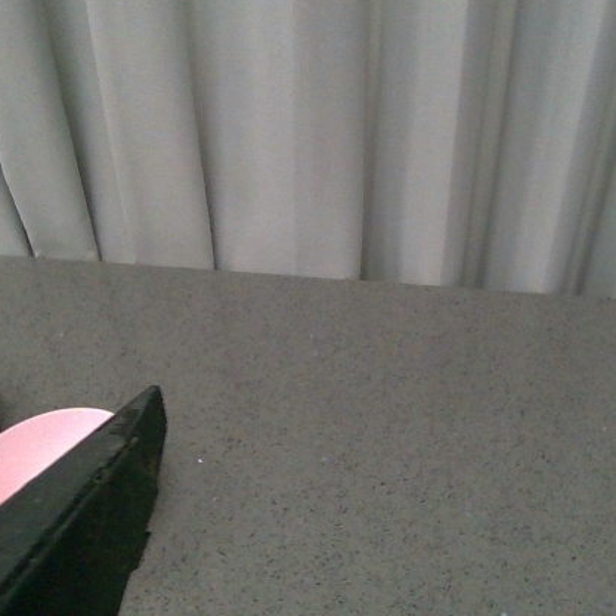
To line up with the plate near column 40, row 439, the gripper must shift left.
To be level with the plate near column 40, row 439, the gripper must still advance 0.231 m.
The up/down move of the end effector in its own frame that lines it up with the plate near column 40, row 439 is 0.253 m down.
